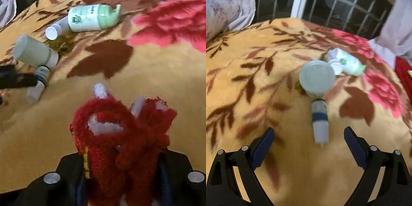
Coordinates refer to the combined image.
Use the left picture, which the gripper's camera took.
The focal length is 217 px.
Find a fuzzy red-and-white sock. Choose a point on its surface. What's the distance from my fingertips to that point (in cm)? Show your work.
Where the fingertips would meet: pixel (126, 144), depth ≈ 12.9 cm
Fuzzy red-and-white sock: pixel (123, 143), depth ≈ 9.6 cm
Ahead = object depth − fingertip depth = 9.6 − 12.9 = -3.3 cm
Right of the fingertips ≈ -0.2 cm
Down from the fingertips ≈ -1.0 cm
Total distance = √(ahead² + right² + down²) = √((-3.3)² + (-0.2)² + (-1.0)²) = 3.5 cm
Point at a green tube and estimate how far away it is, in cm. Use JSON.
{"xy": [93, 18], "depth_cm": 35.5}
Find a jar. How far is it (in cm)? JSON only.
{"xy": [35, 51], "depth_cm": 30.8}
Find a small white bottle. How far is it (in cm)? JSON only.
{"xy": [56, 29], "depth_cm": 33.6}
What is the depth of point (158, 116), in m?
0.117
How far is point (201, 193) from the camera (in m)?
0.069
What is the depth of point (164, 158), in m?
0.096
